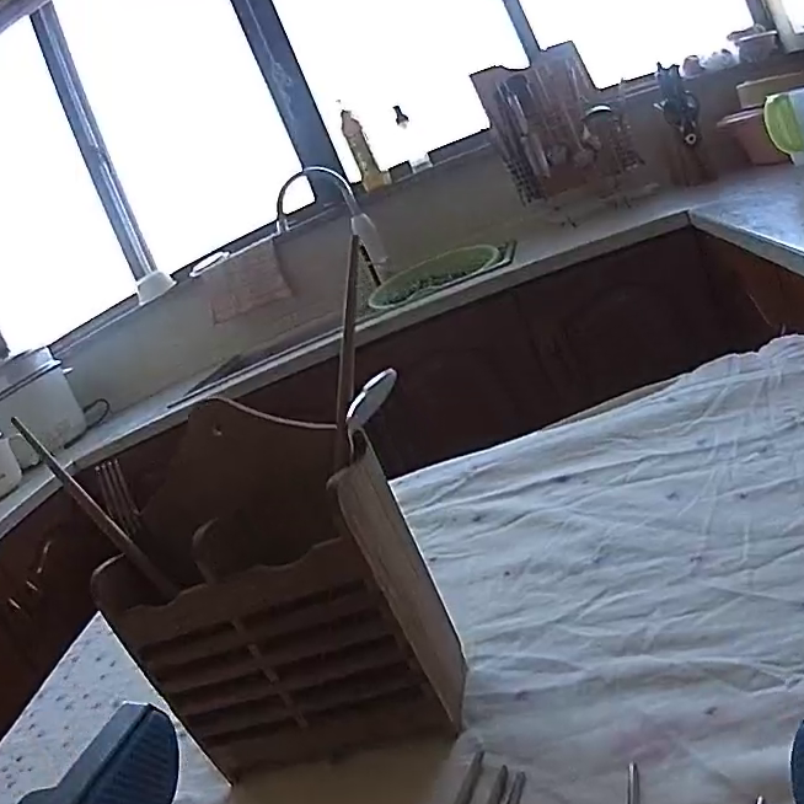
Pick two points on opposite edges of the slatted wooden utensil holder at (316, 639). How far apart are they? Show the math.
True size ≈ 18.6 cm
Opposite edges: (188, 425), (339, 754)
Apparent size = √((339 − 188)² + (754 − 425)²) = 362 px
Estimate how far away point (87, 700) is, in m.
0.54
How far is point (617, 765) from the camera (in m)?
0.30
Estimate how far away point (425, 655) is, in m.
0.35
